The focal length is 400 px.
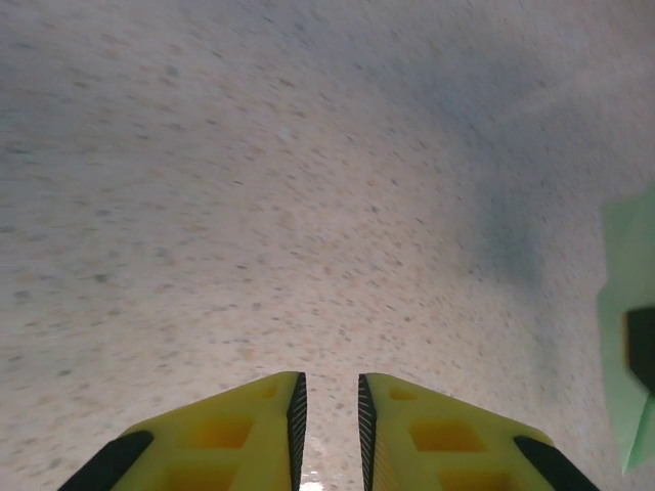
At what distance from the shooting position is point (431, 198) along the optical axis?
280 mm

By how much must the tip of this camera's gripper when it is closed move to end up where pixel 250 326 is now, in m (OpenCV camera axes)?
(-0.041, 0.008, 0.111)

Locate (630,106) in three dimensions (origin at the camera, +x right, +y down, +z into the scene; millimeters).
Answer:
(360, -164, 467)

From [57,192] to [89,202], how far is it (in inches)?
0.47

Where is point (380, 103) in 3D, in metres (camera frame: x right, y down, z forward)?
(0.035, -0.093, 0.263)

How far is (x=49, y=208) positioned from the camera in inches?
6.44

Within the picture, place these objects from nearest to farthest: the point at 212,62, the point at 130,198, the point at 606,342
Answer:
the point at 130,198
the point at 212,62
the point at 606,342

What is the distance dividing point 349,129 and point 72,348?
0.19 m

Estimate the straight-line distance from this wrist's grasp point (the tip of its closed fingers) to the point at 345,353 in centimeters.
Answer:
14.3

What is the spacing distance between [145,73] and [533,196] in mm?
312

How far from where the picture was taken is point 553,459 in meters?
0.06

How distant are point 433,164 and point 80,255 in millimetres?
223

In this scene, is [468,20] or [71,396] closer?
[71,396]

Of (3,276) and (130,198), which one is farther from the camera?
(130,198)

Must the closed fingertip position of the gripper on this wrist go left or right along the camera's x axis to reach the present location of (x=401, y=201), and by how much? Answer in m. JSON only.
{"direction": "right", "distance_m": 0.048}

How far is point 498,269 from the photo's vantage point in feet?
1.02

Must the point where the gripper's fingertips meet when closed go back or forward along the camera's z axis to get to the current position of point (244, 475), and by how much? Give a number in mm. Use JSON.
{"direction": "back", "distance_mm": 39}

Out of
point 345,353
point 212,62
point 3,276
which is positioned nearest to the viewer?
point 3,276

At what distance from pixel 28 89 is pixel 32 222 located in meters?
0.06

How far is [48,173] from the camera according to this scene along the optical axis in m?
0.17

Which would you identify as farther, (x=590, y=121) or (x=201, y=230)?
(x=590, y=121)

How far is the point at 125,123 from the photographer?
18.1cm

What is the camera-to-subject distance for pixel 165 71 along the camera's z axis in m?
0.19

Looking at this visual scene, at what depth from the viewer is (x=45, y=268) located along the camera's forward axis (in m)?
0.16

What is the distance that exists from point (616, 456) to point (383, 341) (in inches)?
12.38

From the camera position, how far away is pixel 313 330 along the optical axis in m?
0.22

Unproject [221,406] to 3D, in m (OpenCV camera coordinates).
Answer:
(-0.019, 0.029, 0.072)
